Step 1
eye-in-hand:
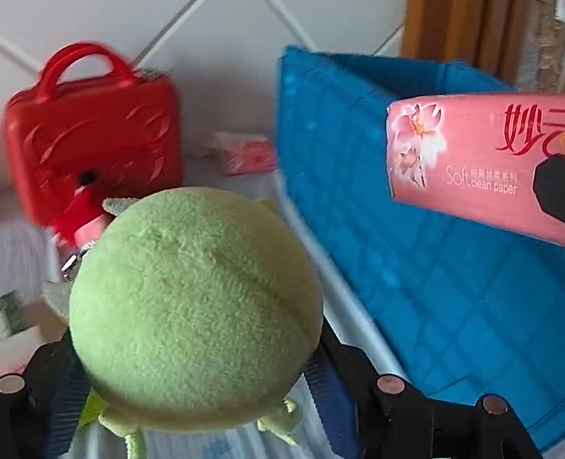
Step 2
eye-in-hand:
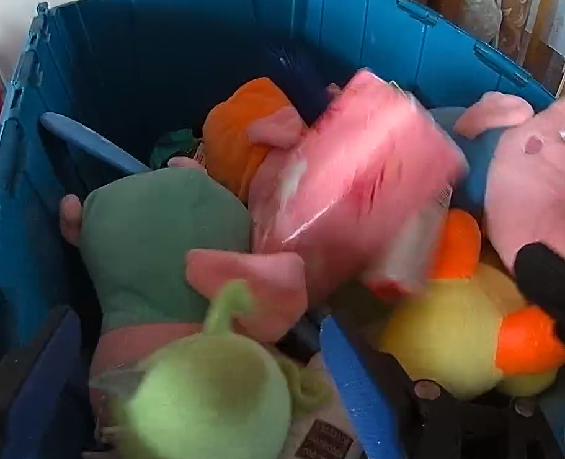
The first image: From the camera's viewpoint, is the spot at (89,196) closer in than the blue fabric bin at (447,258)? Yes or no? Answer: No
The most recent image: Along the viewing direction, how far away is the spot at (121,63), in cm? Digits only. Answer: 43.4
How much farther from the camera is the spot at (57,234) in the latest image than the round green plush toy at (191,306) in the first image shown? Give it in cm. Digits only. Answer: 10.6
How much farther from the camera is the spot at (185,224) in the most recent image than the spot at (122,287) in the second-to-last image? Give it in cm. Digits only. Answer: 10.2
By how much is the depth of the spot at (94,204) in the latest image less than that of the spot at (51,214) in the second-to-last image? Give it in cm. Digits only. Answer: 33.1
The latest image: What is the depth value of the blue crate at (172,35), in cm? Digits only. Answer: 44.1
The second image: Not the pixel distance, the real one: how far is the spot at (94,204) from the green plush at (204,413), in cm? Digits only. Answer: 14.3
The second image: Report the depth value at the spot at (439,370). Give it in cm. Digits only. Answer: 16.2
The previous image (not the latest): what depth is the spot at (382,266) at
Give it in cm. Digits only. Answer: 39.3
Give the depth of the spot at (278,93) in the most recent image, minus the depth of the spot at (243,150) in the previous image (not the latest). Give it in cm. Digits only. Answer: -39.2
